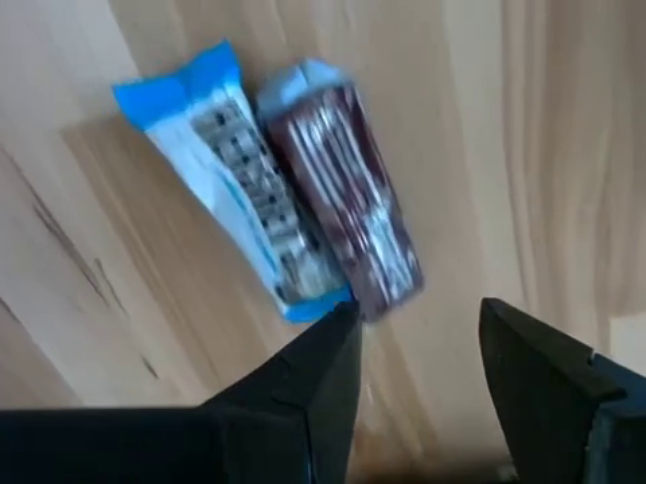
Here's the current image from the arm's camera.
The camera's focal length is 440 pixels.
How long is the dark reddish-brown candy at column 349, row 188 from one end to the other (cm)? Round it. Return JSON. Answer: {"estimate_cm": 8}
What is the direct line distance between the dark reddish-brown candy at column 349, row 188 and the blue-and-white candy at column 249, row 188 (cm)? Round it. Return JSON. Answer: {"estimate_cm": 3}
